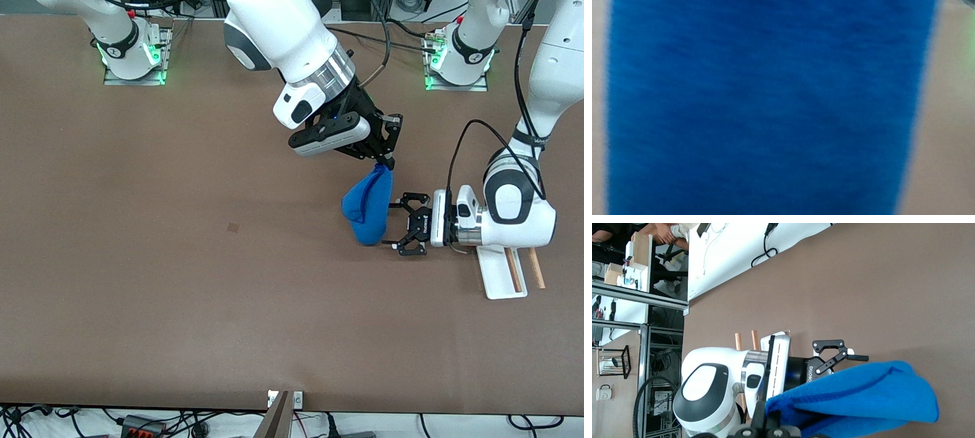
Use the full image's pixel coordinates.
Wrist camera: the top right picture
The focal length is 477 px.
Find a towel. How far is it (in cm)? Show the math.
Location: (768, 106)
Opposite edges: (606, 99), (913, 123)
Span in pixels = sqrt((913 - 606)^2 + (123 - 99)^2) = 308 px
Actual span ≈ 8.3 cm
Depth = focal length * actual span / span in pixels = 477 * 8.3 / 308 = 12.9 cm
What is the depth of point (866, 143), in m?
0.130
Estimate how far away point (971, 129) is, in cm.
50.0
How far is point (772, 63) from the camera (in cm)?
11.9
